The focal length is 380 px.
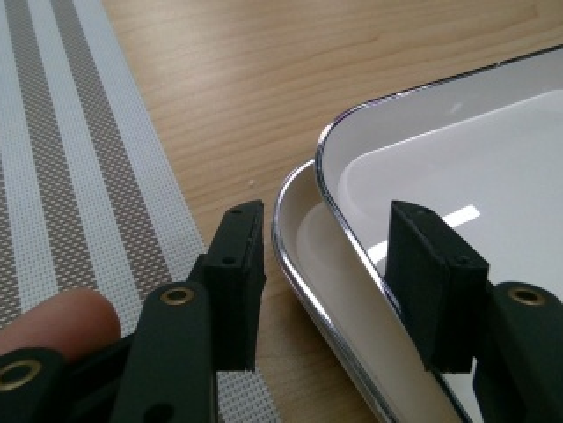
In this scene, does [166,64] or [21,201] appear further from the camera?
[166,64]

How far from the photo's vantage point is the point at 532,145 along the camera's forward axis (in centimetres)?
17.7

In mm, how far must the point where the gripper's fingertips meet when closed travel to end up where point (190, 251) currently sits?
52

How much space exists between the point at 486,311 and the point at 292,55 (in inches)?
6.92

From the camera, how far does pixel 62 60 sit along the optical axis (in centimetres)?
19.1

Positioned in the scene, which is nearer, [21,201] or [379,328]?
[379,328]

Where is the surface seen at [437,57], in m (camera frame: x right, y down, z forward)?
(0.090, -0.089, 0.217)

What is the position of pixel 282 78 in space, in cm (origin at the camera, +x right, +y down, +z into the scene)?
(0.1, -6.8, 19.6)

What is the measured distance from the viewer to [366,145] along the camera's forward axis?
0.17 meters

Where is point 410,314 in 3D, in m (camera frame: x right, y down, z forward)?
(0.029, 0.023, 0.084)

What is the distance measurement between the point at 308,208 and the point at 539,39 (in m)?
0.21

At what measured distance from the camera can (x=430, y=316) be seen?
0.08 m

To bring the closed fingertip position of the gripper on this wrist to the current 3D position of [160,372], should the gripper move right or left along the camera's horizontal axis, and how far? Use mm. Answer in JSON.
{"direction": "left", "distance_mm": 29}

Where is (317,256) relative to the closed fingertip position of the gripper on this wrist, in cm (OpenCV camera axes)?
(-0.1, 0.7, 1.4)

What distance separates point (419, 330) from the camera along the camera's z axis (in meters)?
0.08

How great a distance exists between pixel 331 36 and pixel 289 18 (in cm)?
2.9

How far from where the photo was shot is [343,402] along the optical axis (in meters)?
0.11

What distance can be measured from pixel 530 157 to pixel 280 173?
11.8 centimetres

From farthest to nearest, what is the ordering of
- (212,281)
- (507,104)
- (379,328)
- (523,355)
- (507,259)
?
(507,104) → (507,259) → (379,328) → (212,281) → (523,355)

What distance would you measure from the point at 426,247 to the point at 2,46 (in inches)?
8.81

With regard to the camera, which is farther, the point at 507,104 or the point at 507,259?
the point at 507,104

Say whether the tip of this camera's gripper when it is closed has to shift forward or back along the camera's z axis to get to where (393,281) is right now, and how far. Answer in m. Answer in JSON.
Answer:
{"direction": "back", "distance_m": 0.019}

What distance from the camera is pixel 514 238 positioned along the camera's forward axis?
147mm

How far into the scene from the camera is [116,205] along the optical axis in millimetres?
146

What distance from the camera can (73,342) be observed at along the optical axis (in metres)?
0.07

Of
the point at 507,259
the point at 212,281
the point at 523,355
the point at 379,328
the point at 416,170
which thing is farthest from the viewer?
the point at 416,170

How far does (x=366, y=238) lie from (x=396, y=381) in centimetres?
5.9
